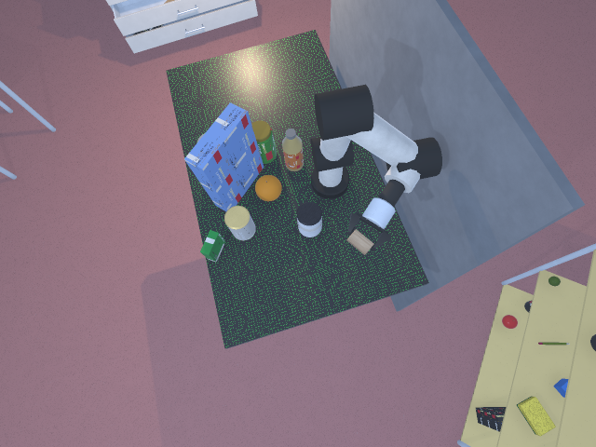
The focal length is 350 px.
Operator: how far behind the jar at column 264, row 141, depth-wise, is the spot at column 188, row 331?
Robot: Depth-wise, the spot at column 188, row 331 exceeds the jar at column 264, row 141 by 69.0 centimeters.
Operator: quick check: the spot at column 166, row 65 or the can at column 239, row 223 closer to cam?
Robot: Of the spot at column 166, row 65 and the can at column 239, row 223, the camera is closer to the can at column 239, row 223.
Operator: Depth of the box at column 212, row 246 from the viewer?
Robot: The box at column 212, row 246 is at a depth of 99.7 centimeters.
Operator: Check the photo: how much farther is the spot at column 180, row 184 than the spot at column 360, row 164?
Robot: Depth-wise, the spot at column 180, row 184 exceeds the spot at column 360, row 164 by 90.2 centimeters.
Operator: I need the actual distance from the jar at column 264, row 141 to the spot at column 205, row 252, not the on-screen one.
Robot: The jar at column 264, row 141 and the spot at column 205, row 252 sit about 38.1 centimeters from each other.
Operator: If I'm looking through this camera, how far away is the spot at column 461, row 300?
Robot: The depth of the spot at column 461, row 300 is 173.2 centimeters.
